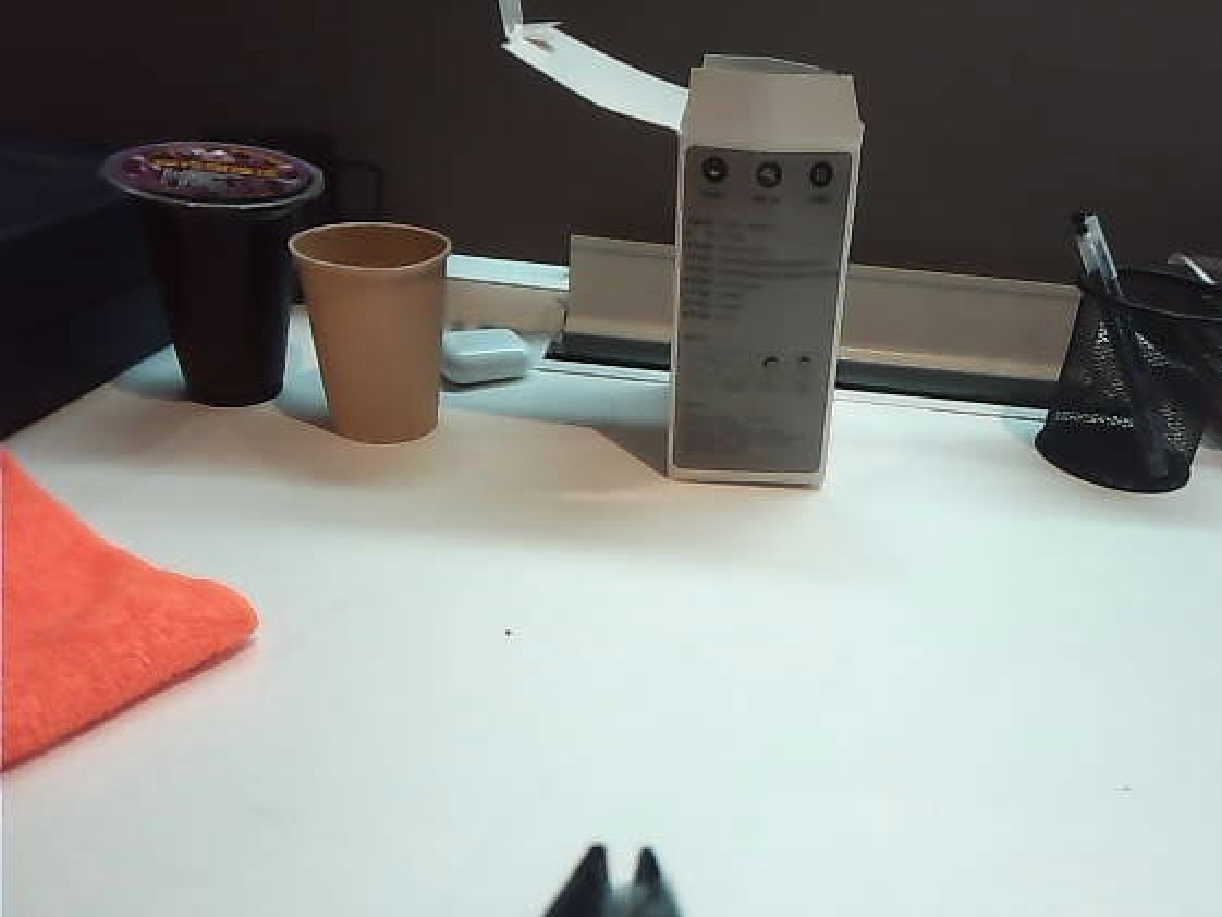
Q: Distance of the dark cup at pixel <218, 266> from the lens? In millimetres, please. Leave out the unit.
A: 467
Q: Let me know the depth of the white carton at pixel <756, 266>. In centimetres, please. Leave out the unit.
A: 44.2
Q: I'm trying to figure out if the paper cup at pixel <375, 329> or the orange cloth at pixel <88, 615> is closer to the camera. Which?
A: orange cloth
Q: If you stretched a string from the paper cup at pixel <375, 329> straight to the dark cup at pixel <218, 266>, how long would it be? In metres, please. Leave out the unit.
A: 0.079
